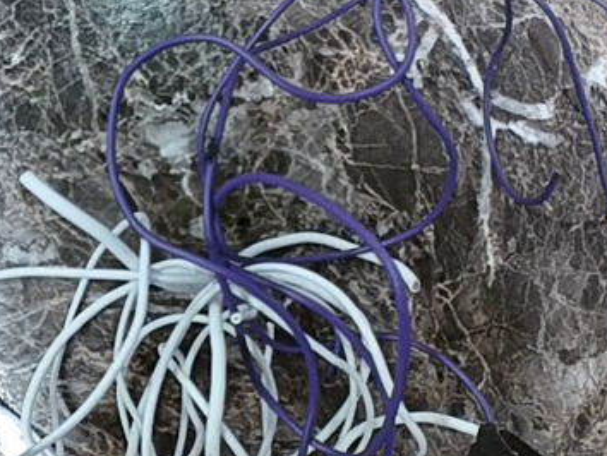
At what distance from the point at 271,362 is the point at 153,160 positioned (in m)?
0.062

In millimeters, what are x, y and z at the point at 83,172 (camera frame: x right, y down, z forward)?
(-58, -14, 148)

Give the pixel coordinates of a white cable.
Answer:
[153, 398]

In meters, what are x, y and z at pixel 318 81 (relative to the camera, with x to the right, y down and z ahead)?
(0.004, -0.040, 0.158)

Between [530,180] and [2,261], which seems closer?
[2,261]

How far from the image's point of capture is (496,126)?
6.53 inches

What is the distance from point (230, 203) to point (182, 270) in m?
0.022

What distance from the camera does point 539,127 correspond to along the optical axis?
6.62 inches

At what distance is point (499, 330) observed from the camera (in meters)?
0.163

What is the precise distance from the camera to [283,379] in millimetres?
153

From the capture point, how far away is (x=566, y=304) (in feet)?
0.548

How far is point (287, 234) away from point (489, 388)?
7.5 cm

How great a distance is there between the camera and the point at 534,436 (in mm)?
164

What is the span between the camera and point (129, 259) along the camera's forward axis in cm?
14.7

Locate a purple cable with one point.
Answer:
(376, 107)

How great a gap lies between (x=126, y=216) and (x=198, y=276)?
2.4cm

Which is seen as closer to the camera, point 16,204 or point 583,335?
point 16,204

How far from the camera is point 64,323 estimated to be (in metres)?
0.145
